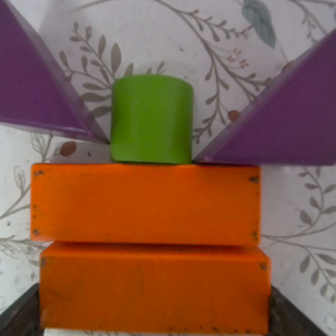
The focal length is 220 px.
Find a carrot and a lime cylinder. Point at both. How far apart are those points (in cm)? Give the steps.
Carrot: at (151, 183), depth: about 8.4 cm
Lime cylinder: at (151, 119), depth: about 8.2 cm
Gap in the image plane: about 2.2 cm
Depth gap = 8.4 - 8.2 = 0.2 cm
Distance = sqrt(gap in the image plane^2 + depth gap^2) = sqrt(2.2^2 + 0.2^2) = 2.2 cm
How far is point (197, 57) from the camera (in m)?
0.10
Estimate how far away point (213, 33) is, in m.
0.10
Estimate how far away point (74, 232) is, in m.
0.09
